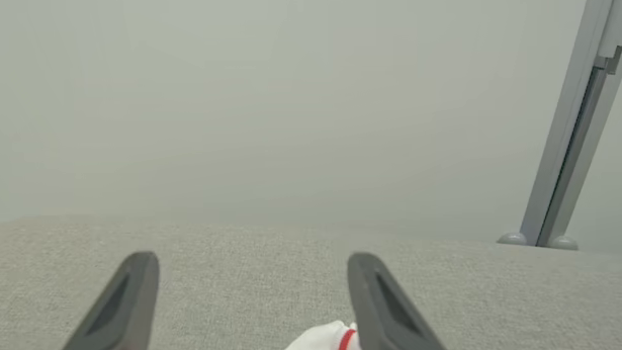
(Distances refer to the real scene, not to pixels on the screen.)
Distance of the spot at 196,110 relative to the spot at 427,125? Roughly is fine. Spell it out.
Thirty-one centimetres.

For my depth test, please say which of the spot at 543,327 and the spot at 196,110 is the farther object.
The spot at 196,110.

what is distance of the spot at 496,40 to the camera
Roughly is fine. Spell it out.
Sixty-four centimetres.

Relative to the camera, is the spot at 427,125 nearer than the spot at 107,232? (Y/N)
N.

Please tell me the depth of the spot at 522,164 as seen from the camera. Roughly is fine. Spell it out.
Sixty-nine centimetres.

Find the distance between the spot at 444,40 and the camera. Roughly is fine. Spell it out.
Sixty-four centimetres.

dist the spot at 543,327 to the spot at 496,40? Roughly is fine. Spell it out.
Forty-two centimetres.

